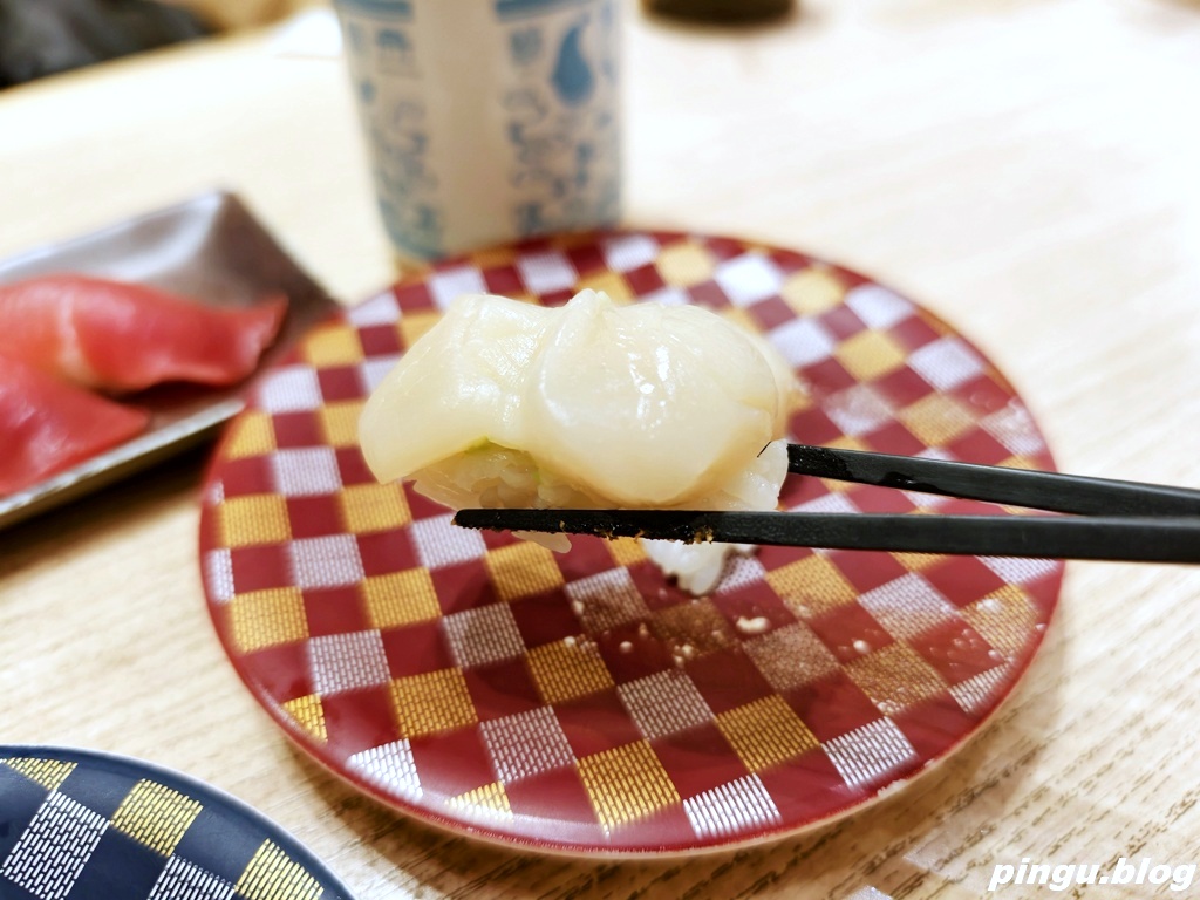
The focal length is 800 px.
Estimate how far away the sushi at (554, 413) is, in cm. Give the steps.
Opposite edges: (367, 399), (799, 399)
True size: about 6.7 cm
Apparent size = 799 - 367 = 432 px
Depth = focal length * true size / apparent size = 800 * 6.7 / 432 = 12.4 cm
